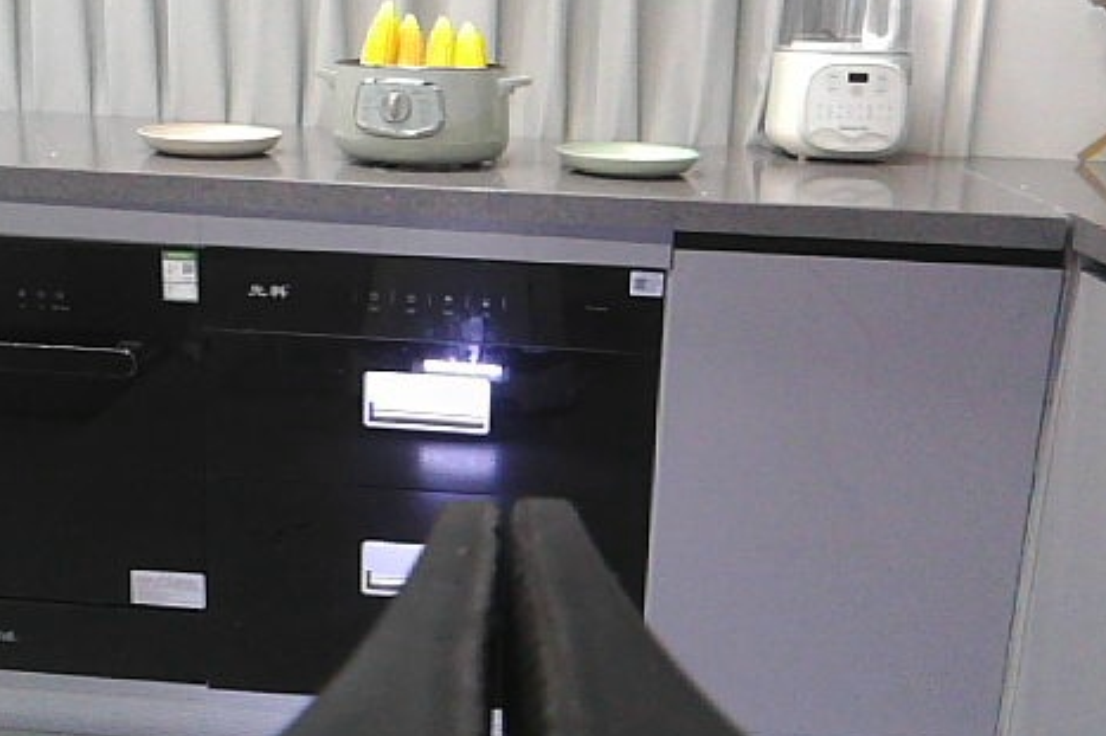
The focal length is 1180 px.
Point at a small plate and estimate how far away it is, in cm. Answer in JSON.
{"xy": [616, 159], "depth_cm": 154.0}
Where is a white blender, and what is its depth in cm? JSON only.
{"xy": [837, 93], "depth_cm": 177.8}
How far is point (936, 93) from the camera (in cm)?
196.6
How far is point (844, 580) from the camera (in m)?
1.53
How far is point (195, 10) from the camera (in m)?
2.09
